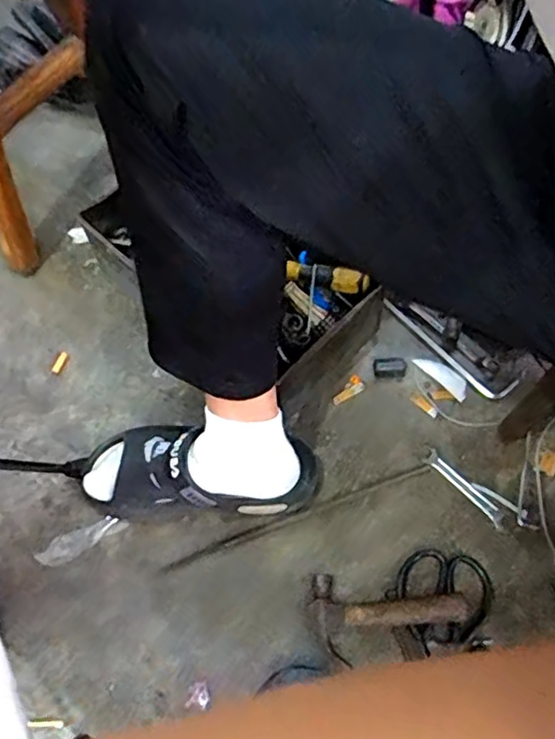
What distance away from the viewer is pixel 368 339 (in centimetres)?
84.6

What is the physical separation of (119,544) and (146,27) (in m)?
0.540

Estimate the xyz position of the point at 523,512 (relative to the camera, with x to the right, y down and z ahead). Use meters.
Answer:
(0.304, 0.176, 0.710)

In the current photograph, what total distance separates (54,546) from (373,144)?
1.827 ft

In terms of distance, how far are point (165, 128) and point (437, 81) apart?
0.189 meters

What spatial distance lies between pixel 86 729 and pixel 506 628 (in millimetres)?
482

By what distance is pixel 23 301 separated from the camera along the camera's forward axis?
35.77 inches

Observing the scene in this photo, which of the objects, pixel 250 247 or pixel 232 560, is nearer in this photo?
pixel 250 247

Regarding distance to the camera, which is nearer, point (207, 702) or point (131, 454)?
point (207, 702)

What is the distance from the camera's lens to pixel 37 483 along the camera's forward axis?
2.534ft

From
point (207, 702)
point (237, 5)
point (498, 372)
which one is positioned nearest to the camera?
point (237, 5)

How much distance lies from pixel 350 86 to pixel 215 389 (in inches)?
10.98

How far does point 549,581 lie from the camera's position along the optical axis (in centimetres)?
68.4

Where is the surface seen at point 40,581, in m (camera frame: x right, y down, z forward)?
(-0.276, 0.250, 0.707)

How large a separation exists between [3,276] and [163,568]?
498 millimetres

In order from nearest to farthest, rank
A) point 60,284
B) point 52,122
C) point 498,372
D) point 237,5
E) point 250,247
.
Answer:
point 237,5 < point 250,247 < point 498,372 < point 60,284 < point 52,122

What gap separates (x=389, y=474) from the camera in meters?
0.752

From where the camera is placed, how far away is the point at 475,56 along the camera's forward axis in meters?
0.441

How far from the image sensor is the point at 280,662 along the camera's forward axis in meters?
0.646

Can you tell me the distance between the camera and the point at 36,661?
66.3 cm

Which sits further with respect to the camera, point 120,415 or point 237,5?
point 120,415

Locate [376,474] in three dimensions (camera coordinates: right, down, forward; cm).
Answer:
(12.7, 13.5, 75.5)

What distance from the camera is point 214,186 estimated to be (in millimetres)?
447
